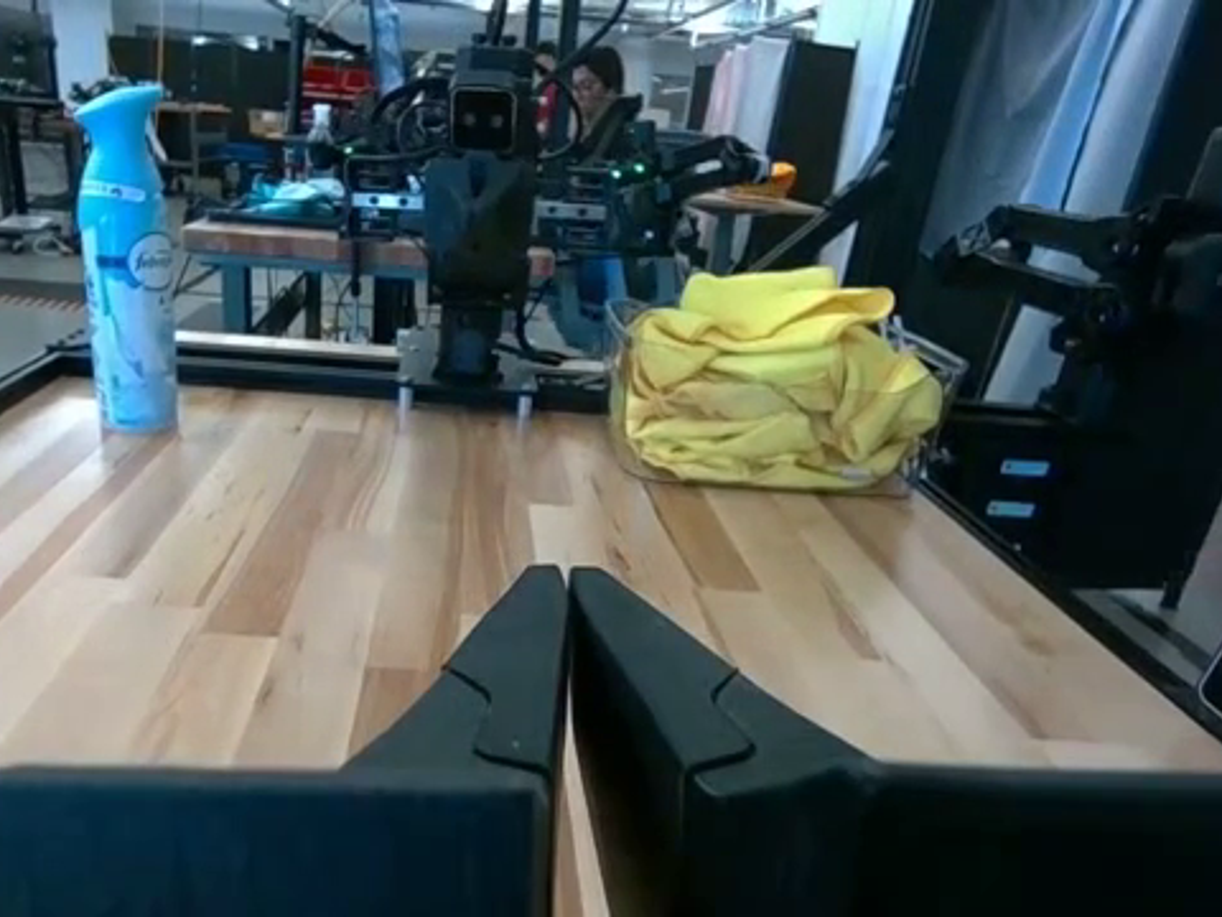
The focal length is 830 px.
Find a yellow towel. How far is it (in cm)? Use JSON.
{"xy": [777, 398], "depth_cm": 59.8}
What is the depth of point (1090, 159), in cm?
214.5
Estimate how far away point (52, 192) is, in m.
4.584
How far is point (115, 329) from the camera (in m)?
0.596
